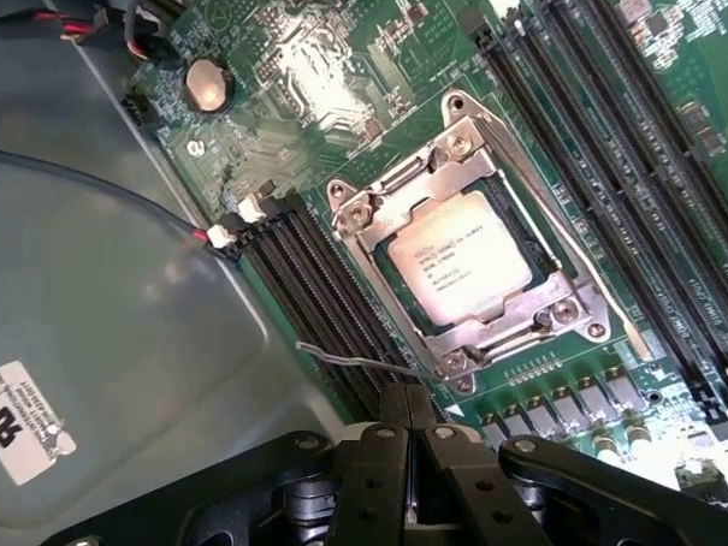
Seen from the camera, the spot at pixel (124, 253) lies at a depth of 7.1 in.
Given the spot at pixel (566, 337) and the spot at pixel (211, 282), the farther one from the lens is the spot at pixel (211, 282).
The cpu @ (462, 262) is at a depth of 6.8 in.
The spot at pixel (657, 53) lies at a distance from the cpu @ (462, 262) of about 3.5 in.
